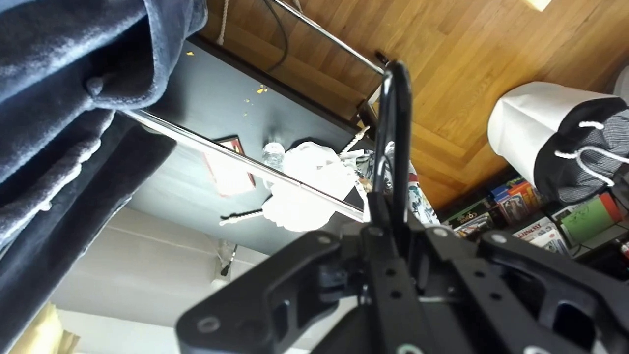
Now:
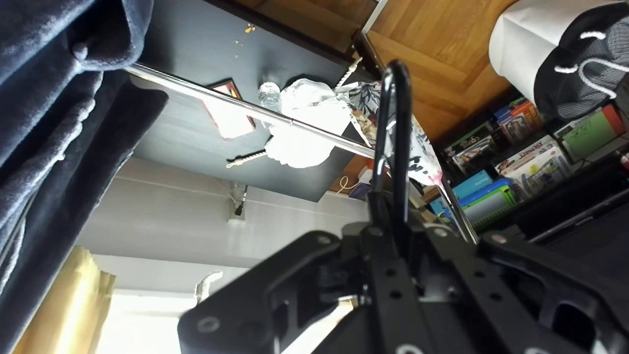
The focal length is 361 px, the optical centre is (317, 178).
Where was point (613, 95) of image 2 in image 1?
[611, 183]
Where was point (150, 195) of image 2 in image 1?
[134, 248]
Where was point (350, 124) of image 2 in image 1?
[353, 189]
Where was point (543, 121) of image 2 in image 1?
[540, 202]
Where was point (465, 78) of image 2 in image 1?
[464, 154]
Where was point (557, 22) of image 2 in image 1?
[555, 109]
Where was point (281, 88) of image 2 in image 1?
[286, 149]
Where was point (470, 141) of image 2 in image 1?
[467, 216]
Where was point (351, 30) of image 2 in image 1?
[357, 100]
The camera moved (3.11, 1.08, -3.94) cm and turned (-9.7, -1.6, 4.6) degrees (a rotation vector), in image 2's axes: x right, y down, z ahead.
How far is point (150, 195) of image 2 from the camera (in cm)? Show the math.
In image 1: (134, 248)
Lens distortion: small
With the camera's turn undone = (134, 248) rotated by (9.7, 1.6, -4.6) degrees = (154, 199)
Shift in x = 154 - 150 = 4 px, too small to triangulate
Depth by eye ≈ 139.2 cm
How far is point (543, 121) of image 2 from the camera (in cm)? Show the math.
In image 1: (540, 202)
Lens distortion: small
With the camera's turn undone = (540, 202) rotated by (9.7, 1.6, -4.6) degrees = (555, 122)
Shift in x = 555 - 543 = 12 px
Pixels from centre = 555 - 317 = 238 px
Depth = (focal length * move right - pixels from centre * move ahead) / shift = (361 * 3.11 - 238 * (-3.94)) / 12 = (1122.71 - (-937.72)) / 12 = 2060.43 / 12 = 171.7 cm
